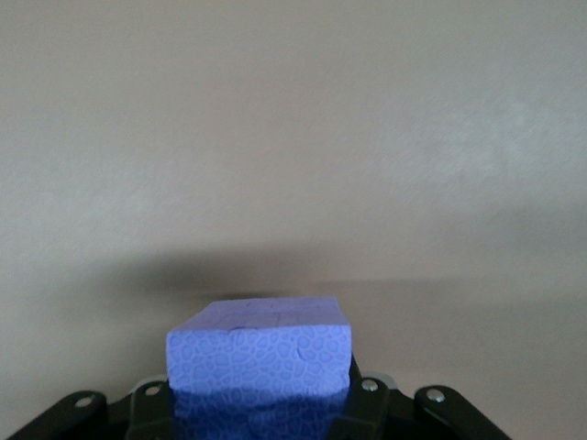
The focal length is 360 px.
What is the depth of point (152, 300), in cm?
25.3
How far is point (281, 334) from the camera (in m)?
0.120
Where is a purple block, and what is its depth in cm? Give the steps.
Pixel: (258, 367)
Edges: (168, 368), (348, 368)
Apparent size = 348 - 168 = 180 px
Real size ≈ 6.0 cm
Distance = focal length * real size / apparent size = 360 * 6.0 / 180 = 12.0 cm
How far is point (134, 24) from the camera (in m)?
0.246
